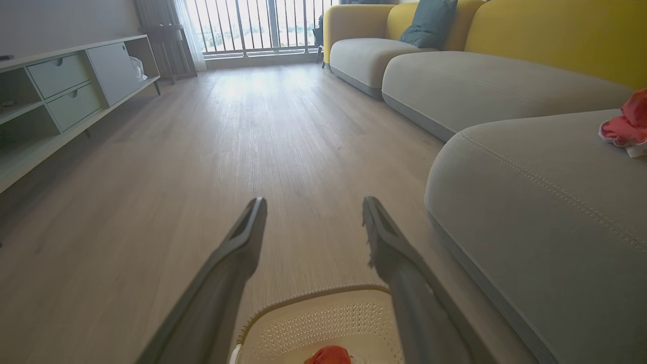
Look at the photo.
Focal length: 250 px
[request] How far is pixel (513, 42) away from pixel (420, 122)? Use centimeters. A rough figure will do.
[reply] ~66 centimetres
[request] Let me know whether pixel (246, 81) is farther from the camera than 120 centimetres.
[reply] yes
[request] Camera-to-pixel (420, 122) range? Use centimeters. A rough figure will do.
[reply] It's 133 centimetres away.
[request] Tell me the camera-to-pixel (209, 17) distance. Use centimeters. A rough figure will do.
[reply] The depth is 294 centimetres.
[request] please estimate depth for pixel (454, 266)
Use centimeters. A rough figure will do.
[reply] About 66 centimetres from the camera.
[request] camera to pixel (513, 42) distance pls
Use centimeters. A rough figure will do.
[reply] It's about 128 centimetres away.
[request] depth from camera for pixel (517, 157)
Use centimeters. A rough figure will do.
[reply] Its depth is about 46 centimetres.
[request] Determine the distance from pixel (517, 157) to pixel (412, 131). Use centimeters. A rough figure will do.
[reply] ~94 centimetres
